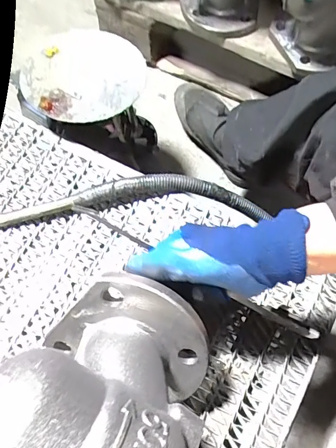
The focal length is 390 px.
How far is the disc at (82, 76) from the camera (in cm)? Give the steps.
Edges: (19, 74), (147, 74)
True size: about 17.6 cm
Apparent size = 147 - 19 = 128 px
Depth = focal length * true size / apparent size = 390 * 17.6 / 128 = 53.6 cm
